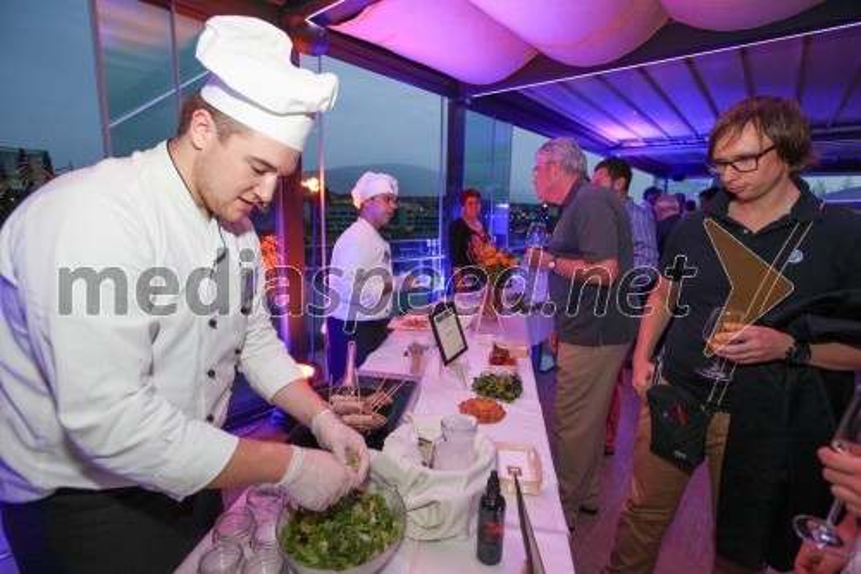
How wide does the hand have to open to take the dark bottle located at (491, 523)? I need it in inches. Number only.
1.8

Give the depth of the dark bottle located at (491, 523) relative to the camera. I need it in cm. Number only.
100.1

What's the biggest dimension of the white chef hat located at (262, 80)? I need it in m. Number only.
0.275

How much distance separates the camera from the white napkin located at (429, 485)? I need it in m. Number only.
1.052

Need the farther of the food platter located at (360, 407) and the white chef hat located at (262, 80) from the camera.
food platter

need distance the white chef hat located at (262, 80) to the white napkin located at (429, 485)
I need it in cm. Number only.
85.9

